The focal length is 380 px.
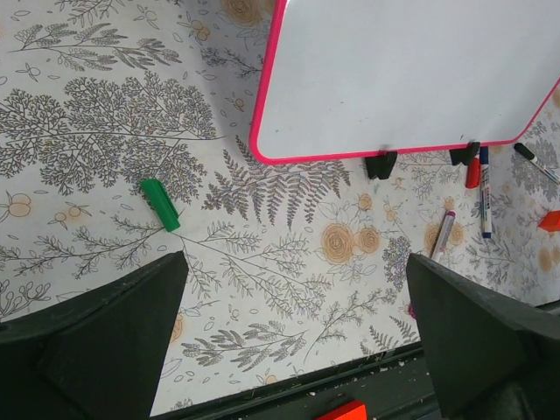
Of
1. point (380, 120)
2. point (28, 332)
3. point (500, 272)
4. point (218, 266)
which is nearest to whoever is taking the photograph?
point (28, 332)

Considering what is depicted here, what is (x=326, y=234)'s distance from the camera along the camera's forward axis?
0.360 m

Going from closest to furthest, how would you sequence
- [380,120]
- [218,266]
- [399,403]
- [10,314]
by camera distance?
[10,314], [218,266], [380,120], [399,403]

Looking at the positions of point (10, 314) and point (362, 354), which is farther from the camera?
point (362, 354)

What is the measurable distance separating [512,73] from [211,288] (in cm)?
38.6

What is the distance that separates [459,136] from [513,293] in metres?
0.247

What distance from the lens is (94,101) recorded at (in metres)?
0.275

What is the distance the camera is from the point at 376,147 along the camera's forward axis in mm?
368

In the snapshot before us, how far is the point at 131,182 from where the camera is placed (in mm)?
281

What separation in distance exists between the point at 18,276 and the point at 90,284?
0.133 ft

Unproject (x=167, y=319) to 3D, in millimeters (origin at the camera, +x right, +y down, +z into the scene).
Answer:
(-38, 37, 129)

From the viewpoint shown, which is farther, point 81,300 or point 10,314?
point 10,314

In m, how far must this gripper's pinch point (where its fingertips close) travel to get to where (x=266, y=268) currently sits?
0.179

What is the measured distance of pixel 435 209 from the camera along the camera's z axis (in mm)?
443

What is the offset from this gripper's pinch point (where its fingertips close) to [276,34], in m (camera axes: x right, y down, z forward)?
(-0.008, -0.134, 0.096)

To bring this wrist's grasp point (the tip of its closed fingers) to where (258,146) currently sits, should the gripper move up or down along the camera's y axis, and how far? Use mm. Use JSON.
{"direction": "up", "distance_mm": 70}

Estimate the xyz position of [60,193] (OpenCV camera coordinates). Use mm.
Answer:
(-146, -11, 258)

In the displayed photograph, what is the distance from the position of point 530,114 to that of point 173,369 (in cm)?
51.6

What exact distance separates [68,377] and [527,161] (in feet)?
2.164

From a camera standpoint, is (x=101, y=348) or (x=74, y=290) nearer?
(x=101, y=348)

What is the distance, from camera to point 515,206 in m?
0.534

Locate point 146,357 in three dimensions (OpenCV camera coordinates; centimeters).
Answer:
(-3.9, 4.4, 11.3)

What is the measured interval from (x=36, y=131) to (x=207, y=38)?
0.501 ft

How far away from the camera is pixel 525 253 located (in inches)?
20.93

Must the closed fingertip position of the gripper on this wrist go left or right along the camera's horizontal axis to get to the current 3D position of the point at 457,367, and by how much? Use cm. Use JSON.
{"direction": "right", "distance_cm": 4.2}

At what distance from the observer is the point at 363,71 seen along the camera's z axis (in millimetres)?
298

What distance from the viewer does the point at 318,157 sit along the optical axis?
338 millimetres
